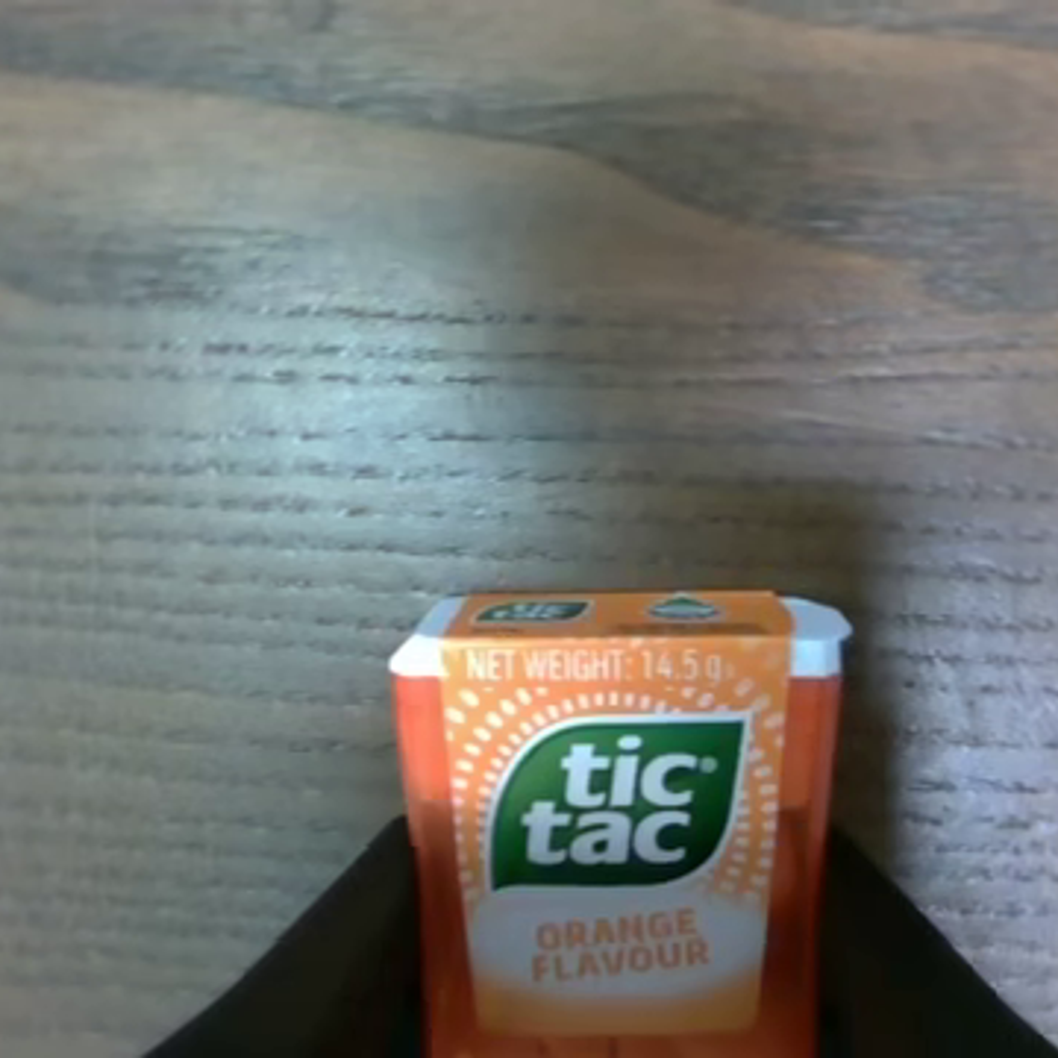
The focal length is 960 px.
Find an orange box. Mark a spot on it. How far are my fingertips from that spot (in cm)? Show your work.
Where the fingertips would meet: at (601, 884), depth ~ 9.6 cm
Orange box: at (615, 718), depth ~ 7.7 cm
Forward = object depth - fingertip depth = 7.7 - 9.6 = -1.9 cm
Right of the fingertips ~ 0.1 cm
Down from the fingertips ~ -2.1 cm
Distance = sqrt(forward**2 + right**2 + down**2) = sqrt((-1.9)**2 + 0.1**2 + (-2.1)**2) = 2.8 cm
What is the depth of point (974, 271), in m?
0.087
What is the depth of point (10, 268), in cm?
8.8
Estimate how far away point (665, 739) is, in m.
0.077
